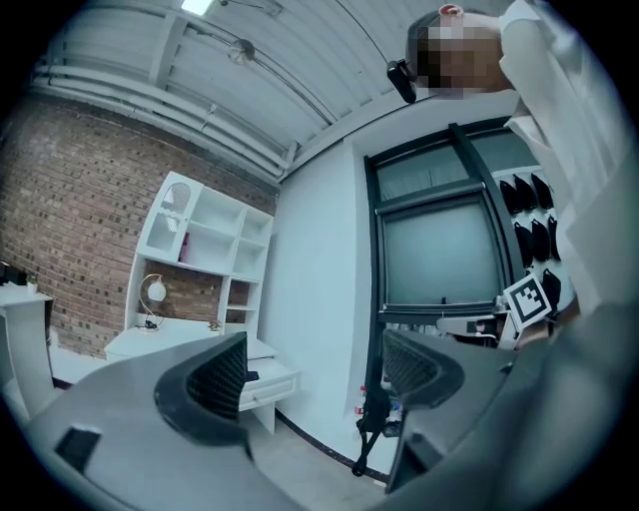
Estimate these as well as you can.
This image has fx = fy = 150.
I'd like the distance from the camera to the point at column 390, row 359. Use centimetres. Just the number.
7.2

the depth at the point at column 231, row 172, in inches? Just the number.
58.0

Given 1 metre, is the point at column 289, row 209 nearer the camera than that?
no

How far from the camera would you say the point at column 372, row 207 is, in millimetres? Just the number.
1214

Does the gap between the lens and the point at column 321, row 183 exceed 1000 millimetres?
yes

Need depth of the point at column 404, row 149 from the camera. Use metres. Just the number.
1.180

